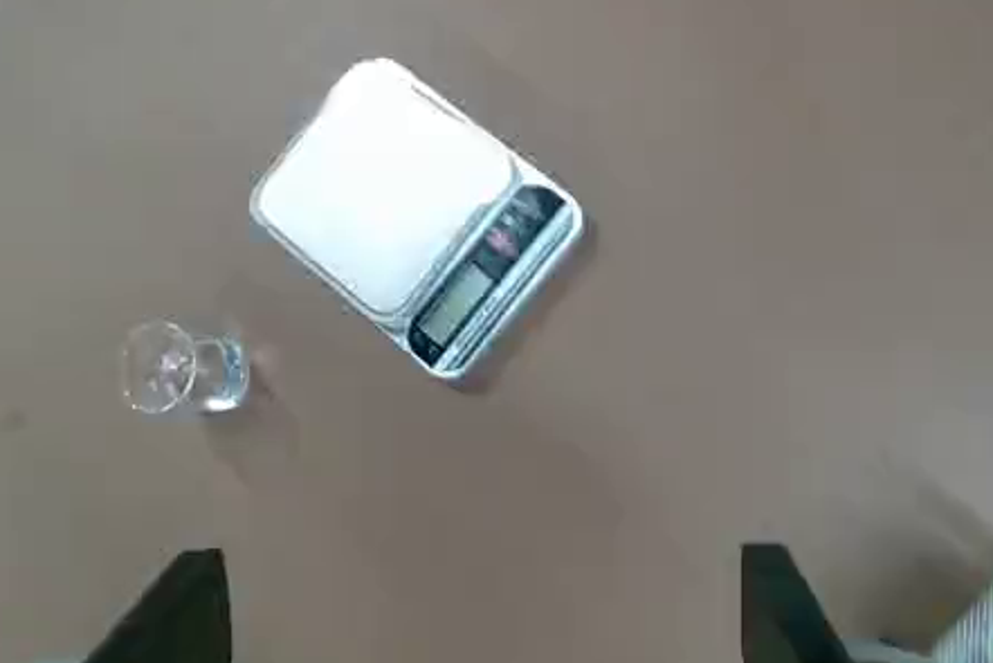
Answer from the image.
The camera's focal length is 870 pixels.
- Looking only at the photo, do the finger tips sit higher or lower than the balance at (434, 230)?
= lower
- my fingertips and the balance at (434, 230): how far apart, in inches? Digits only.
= 16.9
